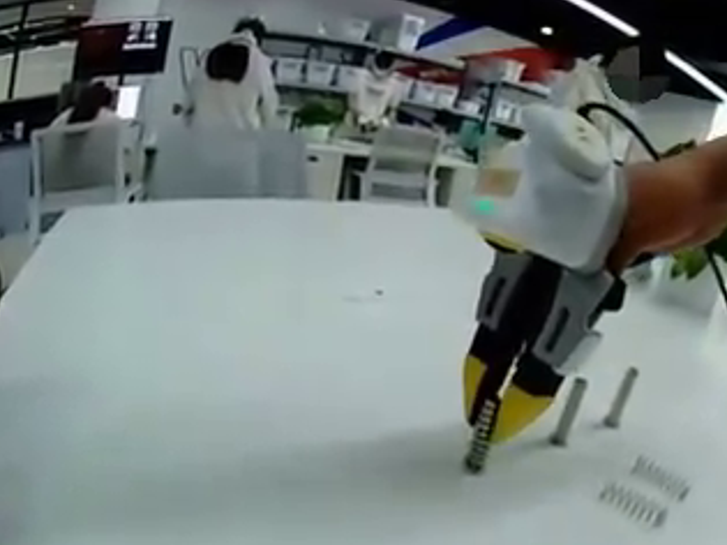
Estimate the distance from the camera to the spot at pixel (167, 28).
Maybe 9.2 feet.
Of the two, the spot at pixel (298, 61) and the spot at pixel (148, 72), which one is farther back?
The spot at pixel (298, 61), it's more distant.
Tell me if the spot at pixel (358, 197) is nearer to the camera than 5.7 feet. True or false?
false
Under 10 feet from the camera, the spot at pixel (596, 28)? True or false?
false
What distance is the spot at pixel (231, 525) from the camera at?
Its depth is about 0.8 feet.
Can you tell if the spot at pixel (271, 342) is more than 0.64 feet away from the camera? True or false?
true
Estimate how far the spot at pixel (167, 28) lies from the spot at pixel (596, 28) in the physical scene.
Roughly 17.1 feet.
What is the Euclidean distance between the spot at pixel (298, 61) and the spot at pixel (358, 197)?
approx 9.8 feet
